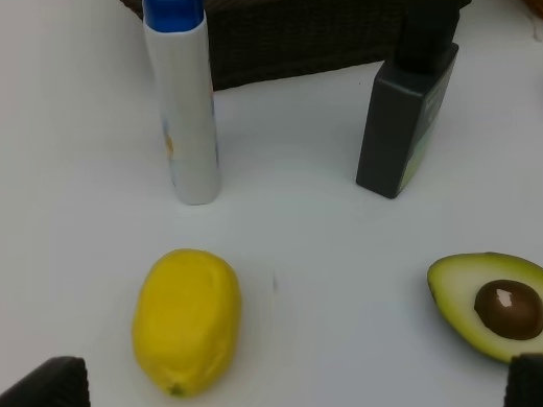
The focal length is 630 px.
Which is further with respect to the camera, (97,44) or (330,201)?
(97,44)

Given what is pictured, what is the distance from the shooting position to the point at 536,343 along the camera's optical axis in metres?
0.34

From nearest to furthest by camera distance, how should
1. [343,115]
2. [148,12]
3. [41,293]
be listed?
1. [148,12]
2. [41,293]
3. [343,115]

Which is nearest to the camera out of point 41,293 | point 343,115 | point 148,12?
point 148,12

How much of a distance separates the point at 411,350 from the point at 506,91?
267mm

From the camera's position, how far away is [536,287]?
361mm

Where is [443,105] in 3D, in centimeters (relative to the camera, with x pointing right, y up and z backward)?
(14.2, 8.1, -52.8)

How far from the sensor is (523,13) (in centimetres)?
61.2

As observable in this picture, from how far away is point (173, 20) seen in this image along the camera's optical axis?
0.32 meters

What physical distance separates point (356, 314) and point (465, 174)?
152 millimetres

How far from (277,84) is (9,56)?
0.23m

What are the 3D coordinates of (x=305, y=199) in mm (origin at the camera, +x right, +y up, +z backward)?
(25, 3, -458)

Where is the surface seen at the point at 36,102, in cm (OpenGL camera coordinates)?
(-19.0, 8.1, -52.2)

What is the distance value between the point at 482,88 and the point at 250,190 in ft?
0.74

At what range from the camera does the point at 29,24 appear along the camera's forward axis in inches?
23.31

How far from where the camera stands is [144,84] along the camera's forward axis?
539 millimetres

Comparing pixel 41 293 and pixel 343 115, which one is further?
pixel 343 115

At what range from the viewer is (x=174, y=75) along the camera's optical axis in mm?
349

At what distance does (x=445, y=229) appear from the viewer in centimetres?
44.2

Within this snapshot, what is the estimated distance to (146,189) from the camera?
46.3 cm

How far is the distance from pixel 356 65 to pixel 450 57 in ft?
0.61

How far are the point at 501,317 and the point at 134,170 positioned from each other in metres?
0.28

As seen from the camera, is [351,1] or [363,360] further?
[351,1]
